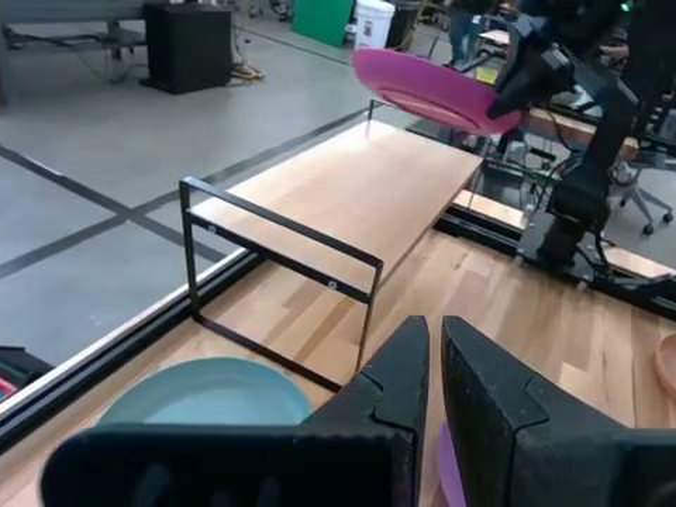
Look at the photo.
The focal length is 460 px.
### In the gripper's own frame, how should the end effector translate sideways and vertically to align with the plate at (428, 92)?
18 millimeters to the right, then 55 millimeters up.

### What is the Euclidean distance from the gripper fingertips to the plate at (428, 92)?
~369 millimeters.

